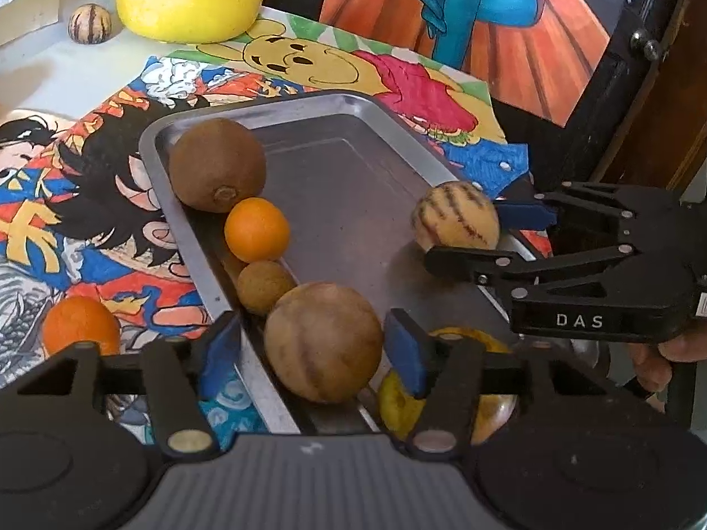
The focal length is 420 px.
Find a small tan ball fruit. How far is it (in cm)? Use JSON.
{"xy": [264, 286], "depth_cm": 18.7}
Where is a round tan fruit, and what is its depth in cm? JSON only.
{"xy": [323, 342], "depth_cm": 13.8}
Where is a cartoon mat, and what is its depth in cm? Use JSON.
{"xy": [28, 222], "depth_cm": 19.5}
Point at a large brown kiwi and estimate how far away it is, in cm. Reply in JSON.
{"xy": [216, 163], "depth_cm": 21.8}
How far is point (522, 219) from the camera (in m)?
0.231
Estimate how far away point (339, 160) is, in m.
0.301
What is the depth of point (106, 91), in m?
0.322
